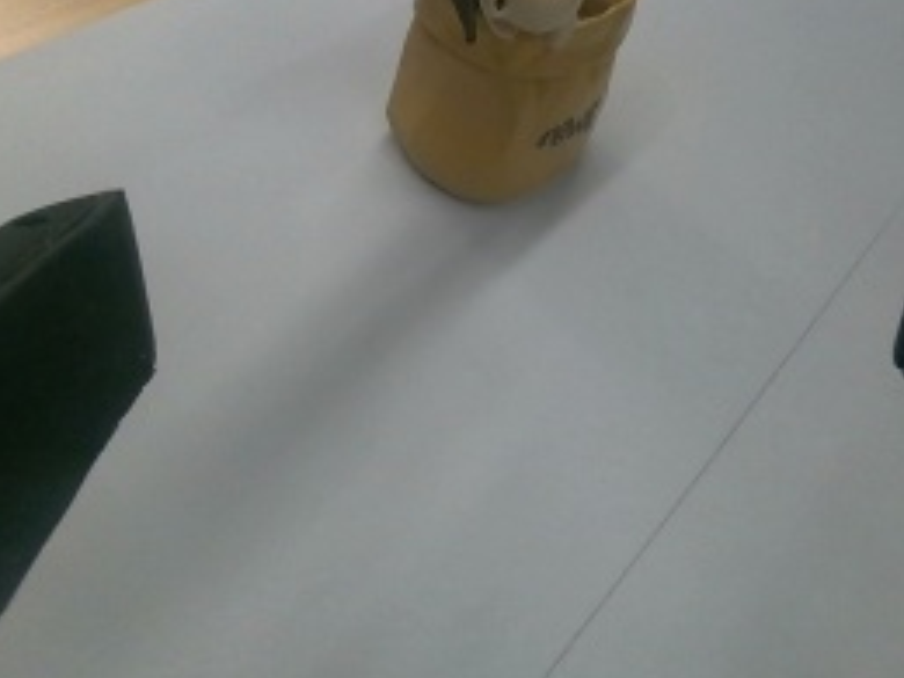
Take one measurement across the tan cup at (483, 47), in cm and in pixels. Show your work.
Real span ≈ 7.2 cm
Edges: (410, 23), (605, 88)
Span in the image = √((605 − 410)² + (88 − 23)²) = 206 px
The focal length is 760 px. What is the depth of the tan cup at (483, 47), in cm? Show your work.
Distance = focal length × real span ÷ span in the image = 760 × 7.2 ÷ 206 = 26.6 cm
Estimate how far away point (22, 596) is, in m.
0.188
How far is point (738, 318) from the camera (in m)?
0.280
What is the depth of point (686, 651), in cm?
20.6
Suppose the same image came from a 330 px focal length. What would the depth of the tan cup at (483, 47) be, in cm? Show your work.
Distance = focal length × real span ÷ span in the image = 330 × 7.2 ÷ 206 = 11.5 cm
